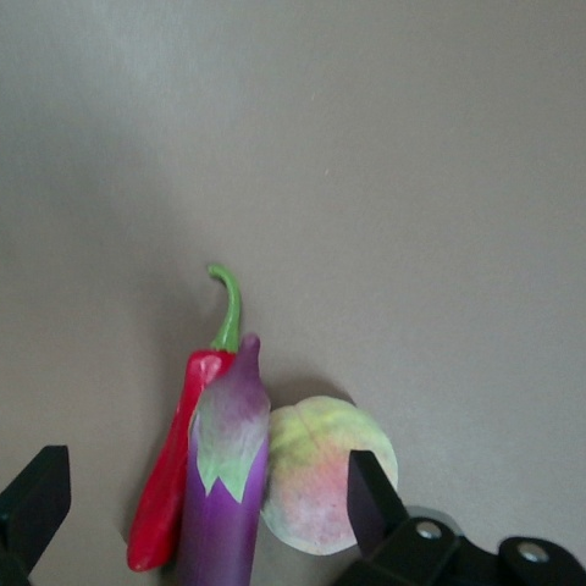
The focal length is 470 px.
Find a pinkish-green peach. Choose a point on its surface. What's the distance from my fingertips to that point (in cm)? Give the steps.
Where the fingertips would meet: at (209, 477), depth ~ 16.4 cm
Pinkish-green peach: at (315, 432), depth ~ 22.1 cm
Ahead = object depth - fingertip depth = 22.1 - 16.4 = 5.7 cm
Right of the fingertips ~ 4.6 cm
Down from the fingertips ~ 0.1 cm
Distance = sqrt(ahead**2 + right**2 + down**2) = sqrt(5.7**2 + 4.6**2 + 0.1**2) = 7.3 cm
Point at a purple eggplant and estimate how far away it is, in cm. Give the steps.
Location: (228, 432)
Opposite edges: (188, 457), (267, 465)
Span in the image = sqrt((267 - 188)**2 + (465 - 457)**2) = 79 px
Physical span ~ 3.4 cm
Depth = focal length * physical span / span in the image = 470 * 3.4 / 79 = 20.2 cm
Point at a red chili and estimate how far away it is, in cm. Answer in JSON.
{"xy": [155, 530], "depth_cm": 24.8}
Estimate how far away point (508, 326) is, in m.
0.28
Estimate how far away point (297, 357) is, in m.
0.28
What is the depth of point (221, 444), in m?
0.19
